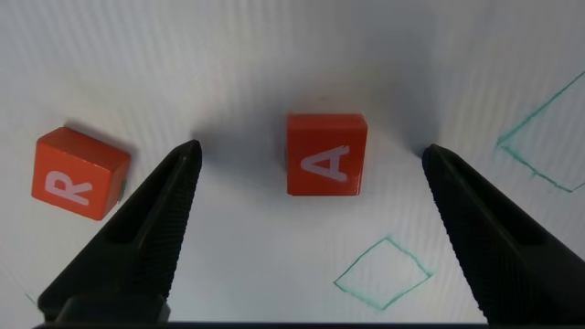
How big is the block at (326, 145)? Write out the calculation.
Physical size ≈ 3.1 cm
Endpoints: (326, 114), (326, 195)
Size in pixels = 195 - 114 = 81 px
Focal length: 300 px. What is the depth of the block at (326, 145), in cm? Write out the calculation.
Depth = focal length × physical size / size in pixels = 300 × 3.1 / 81 = 11.5 cm
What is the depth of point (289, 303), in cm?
17.4
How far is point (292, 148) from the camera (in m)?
0.107
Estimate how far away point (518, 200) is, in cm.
13.5
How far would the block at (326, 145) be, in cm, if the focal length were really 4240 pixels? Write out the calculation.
Depth = focal length × physical size / size in pixels = 4240 × 3.1 / 81 = 162.3 cm
